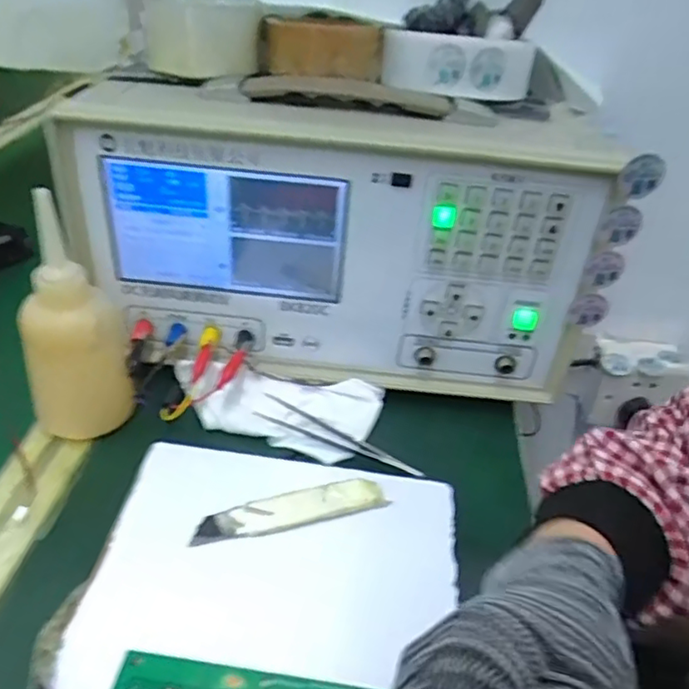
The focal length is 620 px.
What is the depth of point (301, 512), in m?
0.362
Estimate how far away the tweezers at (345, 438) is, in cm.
42.6
